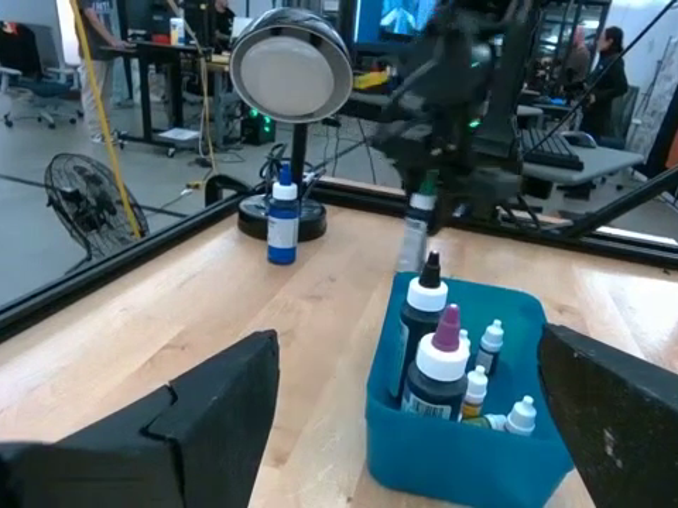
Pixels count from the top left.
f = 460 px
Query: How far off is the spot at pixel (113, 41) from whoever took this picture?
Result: approx. 3.477 metres
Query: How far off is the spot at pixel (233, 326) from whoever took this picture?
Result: approx. 0.444 metres
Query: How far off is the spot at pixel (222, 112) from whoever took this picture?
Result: approx. 3.791 metres
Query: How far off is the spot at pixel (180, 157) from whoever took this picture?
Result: approx. 3.671 metres
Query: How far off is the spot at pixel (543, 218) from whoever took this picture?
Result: approx. 0.775 metres
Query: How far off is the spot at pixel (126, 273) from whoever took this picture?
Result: approx. 0.521 metres
